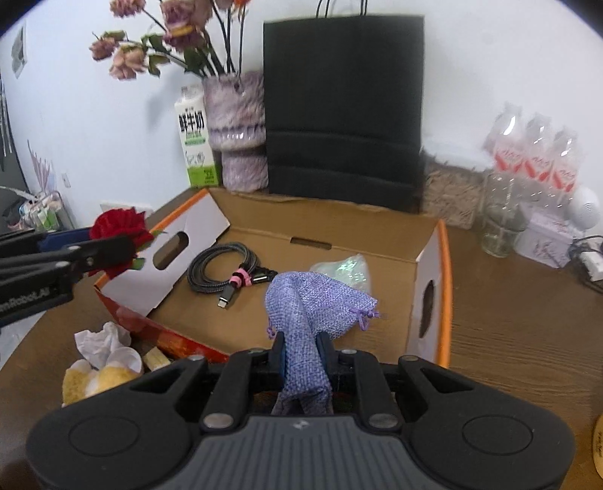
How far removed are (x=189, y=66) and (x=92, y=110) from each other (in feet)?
2.251

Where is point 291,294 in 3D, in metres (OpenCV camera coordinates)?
(-0.006, 0.012, 0.159)

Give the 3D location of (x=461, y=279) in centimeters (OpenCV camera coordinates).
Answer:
(20.5, 0.9, 32.2)

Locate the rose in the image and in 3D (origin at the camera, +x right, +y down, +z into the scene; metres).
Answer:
[118, 225], at (-0.128, -0.032, 0.165)

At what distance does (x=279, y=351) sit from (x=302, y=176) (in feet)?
1.321

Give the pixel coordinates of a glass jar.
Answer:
[501,222]

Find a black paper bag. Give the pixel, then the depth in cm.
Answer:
(343, 105), 36.1 cm

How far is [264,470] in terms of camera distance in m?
0.041

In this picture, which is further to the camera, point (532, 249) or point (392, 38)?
point (532, 249)

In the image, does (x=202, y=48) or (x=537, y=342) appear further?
(x=202, y=48)

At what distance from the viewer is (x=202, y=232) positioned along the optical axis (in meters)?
0.380

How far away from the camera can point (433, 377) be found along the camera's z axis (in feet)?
0.254

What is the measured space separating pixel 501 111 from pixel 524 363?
1.327ft

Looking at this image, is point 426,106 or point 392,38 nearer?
point 392,38

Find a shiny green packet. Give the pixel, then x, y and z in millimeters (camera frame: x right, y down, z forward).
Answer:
(345,270), at (40, -2, 257)

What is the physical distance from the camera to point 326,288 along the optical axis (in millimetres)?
179

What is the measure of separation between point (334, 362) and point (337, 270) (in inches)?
6.33

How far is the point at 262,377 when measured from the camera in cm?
9.2

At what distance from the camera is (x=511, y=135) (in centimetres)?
31.8

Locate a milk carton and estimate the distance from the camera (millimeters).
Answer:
[196, 143], 518 millimeters

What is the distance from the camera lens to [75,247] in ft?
0.381

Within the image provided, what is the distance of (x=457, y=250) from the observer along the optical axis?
1.202 ft

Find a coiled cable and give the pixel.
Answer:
(222, 267)
